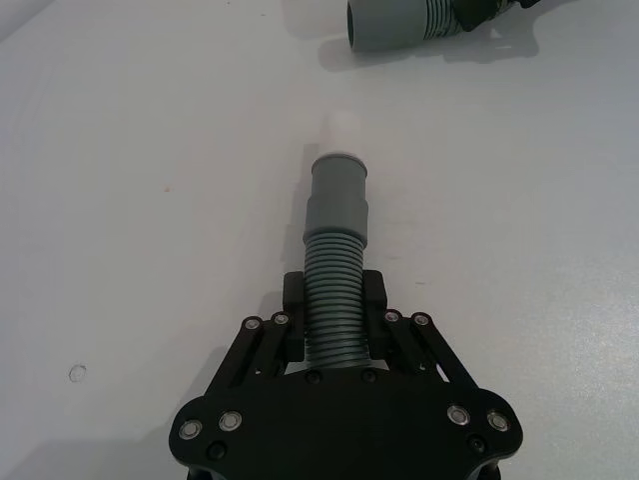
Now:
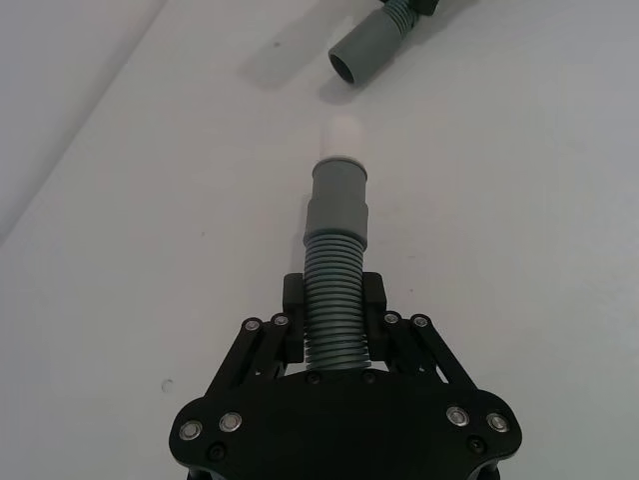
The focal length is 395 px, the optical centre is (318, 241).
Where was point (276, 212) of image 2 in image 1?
[271, 184]
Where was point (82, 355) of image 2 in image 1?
out of view
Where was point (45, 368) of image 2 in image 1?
out of view
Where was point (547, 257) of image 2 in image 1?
[583, 306]
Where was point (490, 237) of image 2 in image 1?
[522, 269]
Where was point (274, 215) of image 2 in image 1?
[268, 187]
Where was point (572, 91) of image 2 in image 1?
[625, 126]
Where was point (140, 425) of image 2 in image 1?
[46, 422]
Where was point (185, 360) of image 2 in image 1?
[124, 347]
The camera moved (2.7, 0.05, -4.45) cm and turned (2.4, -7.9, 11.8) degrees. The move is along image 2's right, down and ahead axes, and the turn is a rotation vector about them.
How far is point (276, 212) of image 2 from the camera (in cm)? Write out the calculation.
In image 1: (271, 184)
Lens distortion: small
With the camera's turn undone = (271, 184) rotated by (-2.4, 7.9, -11.8) degrees = (317, 206)
Disparity in x = 317 − 276 = 41 px
Pixels from centre = 317 − 318 = -1 px
Depth = (focal length × move right − pixels from centre × move ahead) / disparity = (395 × 2.7 − (-1) × (-4.45)) / 41 = (1066.5 − 4.45) / 41 = 1062.05 / 41 = 25.9 cm
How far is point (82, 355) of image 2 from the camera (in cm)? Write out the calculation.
In image 1: out of view, so can't triangulate
Depth by eye ≈ 24.9 cm
